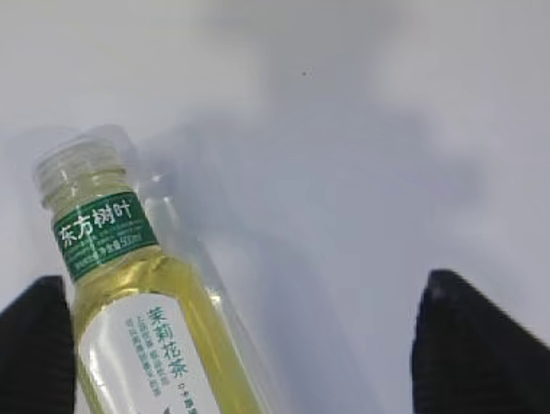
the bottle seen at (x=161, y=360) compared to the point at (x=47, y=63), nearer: The bottle seen at (x=161, y=360)
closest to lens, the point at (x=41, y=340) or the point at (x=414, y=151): The point at (x=41, y=340)
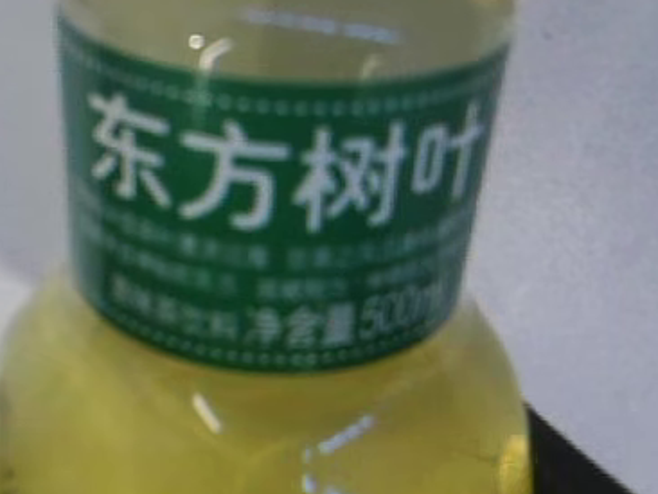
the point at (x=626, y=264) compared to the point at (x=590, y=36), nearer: The point at (x=590, y=36)
